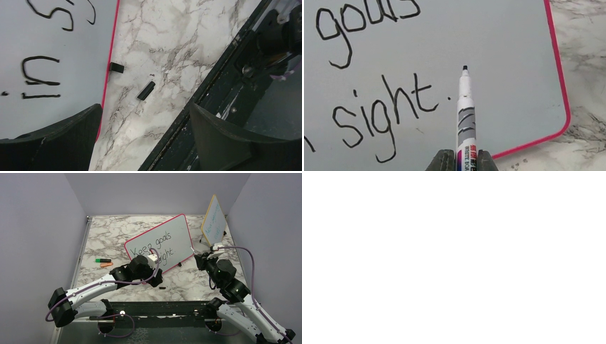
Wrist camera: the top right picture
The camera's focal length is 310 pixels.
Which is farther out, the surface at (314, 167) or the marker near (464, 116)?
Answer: the surface at (314, 167)
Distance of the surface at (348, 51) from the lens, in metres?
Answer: about 0.334 m
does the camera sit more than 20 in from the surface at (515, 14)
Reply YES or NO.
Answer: NO
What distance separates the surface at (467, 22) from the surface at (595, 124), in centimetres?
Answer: about 23.0 cm
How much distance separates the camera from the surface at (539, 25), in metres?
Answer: about 0.343 m
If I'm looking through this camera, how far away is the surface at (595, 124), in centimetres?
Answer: about 40.9 cm
